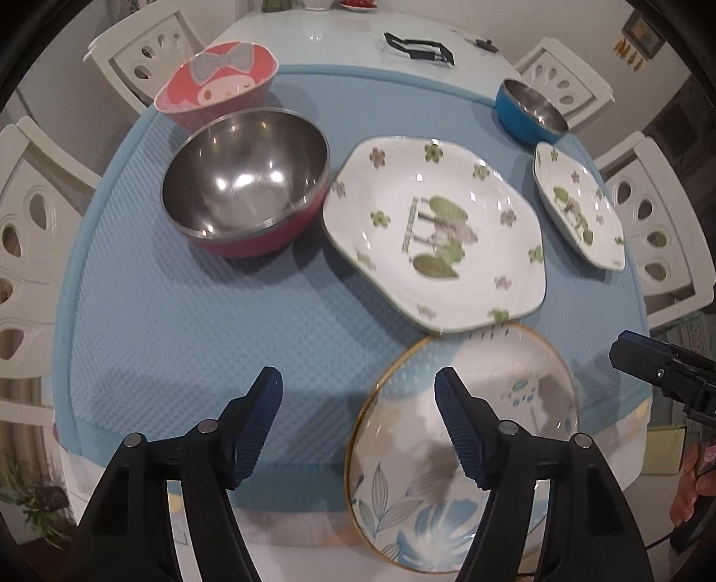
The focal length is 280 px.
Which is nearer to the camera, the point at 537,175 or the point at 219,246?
the point at 219,246

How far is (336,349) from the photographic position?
189mm

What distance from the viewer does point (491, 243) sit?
0.230 meters

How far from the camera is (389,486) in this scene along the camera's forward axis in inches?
6.01

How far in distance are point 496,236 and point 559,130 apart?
0.257 m

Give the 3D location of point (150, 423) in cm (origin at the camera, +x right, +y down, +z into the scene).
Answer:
(-15.5, 9.7, 14.7)

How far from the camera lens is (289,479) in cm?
15.3

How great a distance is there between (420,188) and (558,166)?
245 millimetres

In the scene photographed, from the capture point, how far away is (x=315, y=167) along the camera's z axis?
0.577ft

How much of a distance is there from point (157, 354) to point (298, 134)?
0.638 feet

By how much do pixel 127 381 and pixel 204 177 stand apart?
0.557 ft

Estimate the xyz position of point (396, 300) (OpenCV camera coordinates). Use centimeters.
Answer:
(2.2, 0.5, 16.2)

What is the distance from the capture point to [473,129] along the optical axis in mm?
301

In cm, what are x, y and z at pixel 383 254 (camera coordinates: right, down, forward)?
(1.9, -2.8, 20.8)

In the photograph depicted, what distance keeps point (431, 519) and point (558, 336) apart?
20.2cm

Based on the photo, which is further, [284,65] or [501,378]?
[284,65]

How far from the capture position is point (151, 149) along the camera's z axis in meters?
0.223

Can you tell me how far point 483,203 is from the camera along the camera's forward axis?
0.791 feet

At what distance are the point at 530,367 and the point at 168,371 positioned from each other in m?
0.281

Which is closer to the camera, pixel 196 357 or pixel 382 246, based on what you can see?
pixel 196 357

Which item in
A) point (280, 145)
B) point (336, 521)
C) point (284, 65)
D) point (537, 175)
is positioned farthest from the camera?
point (284, 65)

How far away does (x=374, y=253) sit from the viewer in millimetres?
203

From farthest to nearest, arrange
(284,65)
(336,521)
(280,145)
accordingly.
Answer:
(284,65)
(280,145)
(336,521)
